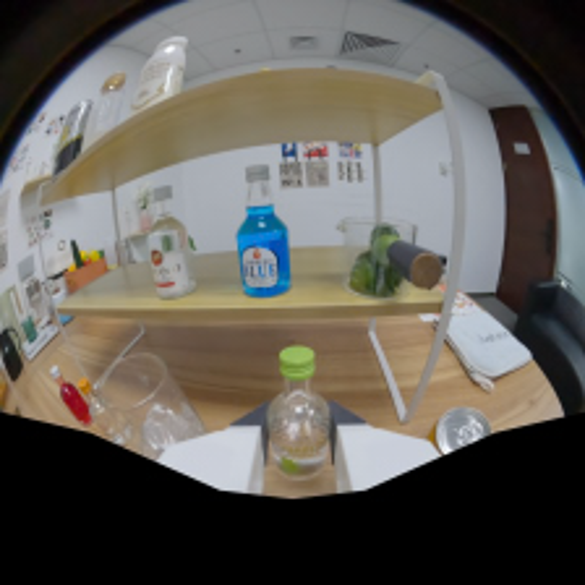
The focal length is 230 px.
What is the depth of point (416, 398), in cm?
19.0
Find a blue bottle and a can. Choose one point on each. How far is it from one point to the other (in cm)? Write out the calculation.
Blue bottle: at (262, 241), depth ≈ 15.5 cm
Can: at (455, 429), depth ≈ 10.4 cm
Offset in the image plane ≈ 18.8 cm
Depth offset = 15.5 - 10.4 = 5.1 cm
Total distance = sqrt(offset in the image plane^2 + depth offset^2) = sqrt(18.8^2 + 5.1^2) = 19.5 cm
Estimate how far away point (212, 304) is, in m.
0.168
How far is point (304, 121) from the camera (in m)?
0.186
